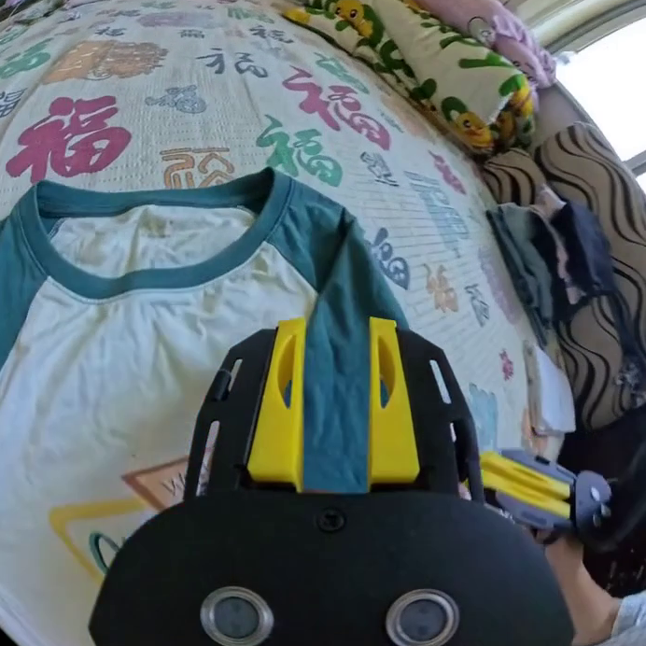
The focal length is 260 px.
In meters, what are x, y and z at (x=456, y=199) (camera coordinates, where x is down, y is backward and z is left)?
(-0.326, -0.589, -0.351)

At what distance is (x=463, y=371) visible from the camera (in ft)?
1.19

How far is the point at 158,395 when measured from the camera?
6.84 inches

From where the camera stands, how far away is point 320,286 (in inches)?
10.42

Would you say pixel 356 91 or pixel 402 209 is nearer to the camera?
pixel 402 209

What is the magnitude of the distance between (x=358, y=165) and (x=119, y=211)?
0.36 m

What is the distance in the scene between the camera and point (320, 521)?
4.8 cm

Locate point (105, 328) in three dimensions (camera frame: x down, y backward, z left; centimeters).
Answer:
(0.5, -16.5, 17.1)

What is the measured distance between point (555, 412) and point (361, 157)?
77.5 cm

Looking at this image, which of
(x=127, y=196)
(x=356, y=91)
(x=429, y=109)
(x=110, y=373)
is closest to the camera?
(x=110, y=373)

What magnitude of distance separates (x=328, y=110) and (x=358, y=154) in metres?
0.13

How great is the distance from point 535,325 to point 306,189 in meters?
0.77

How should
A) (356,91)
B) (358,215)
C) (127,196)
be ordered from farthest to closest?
(356,91)
(358,215)
(127,196)

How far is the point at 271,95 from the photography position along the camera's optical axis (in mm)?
339

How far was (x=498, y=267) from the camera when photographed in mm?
596

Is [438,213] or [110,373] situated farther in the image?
[438,213]

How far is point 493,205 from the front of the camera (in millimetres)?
822

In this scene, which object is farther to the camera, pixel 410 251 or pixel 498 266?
pixel 498 266

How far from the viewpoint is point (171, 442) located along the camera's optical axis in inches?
6.59

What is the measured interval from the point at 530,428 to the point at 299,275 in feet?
1.95

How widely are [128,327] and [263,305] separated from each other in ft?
0.39

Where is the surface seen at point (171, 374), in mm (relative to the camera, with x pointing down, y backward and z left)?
(40, -183, 118)

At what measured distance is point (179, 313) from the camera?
198mm
